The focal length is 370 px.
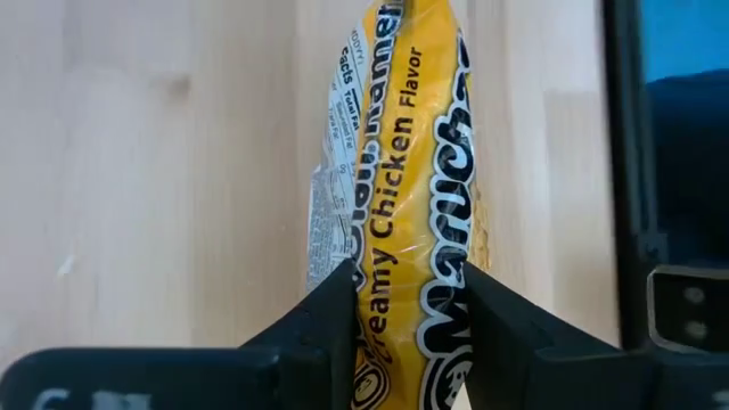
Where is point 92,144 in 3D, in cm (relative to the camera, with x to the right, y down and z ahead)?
(-11.4, -2.7, 15.1)

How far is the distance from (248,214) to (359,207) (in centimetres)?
9.4

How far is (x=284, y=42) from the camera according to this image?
0.571 ft

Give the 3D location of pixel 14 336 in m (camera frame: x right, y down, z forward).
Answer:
(-0.137, 0.049, 0.141)

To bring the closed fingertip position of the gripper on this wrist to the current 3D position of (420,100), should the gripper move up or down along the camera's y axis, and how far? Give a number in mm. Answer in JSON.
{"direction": "up", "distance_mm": 45}

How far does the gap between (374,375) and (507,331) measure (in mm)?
32

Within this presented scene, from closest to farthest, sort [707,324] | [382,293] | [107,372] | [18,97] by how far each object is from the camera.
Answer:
[107,372] → [382,293] → [18,97] → [707,324]

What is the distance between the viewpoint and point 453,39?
0.303 feet

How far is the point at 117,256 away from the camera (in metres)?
0.152

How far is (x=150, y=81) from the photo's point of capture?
158 millimetres

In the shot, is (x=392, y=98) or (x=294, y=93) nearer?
(x=392, y=98)

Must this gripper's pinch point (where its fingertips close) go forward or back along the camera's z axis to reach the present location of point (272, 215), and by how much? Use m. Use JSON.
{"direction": "forward", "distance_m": 0.060}

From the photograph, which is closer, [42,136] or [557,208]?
[42,136]

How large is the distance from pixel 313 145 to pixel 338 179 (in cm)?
7.3

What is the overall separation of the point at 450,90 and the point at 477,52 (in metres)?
0.134

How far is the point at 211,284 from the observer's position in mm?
161

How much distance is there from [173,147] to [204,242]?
4.3 centimetres

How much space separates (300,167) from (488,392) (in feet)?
0.418

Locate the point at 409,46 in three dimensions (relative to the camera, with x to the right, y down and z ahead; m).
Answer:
(0.010, -0.041, 0.092)

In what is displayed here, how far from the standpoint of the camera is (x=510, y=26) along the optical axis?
0.689 feet

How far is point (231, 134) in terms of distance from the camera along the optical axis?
0.166 meters

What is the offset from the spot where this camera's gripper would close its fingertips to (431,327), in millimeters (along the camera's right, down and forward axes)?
(4, 7, -30)

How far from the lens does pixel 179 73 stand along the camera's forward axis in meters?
0.161

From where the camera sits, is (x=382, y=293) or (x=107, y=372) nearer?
(x=107, y=372)

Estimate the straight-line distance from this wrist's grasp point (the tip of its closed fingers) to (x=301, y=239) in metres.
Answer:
0.075

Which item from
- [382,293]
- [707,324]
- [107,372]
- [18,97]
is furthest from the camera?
[707,324]

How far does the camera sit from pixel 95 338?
0.148 m
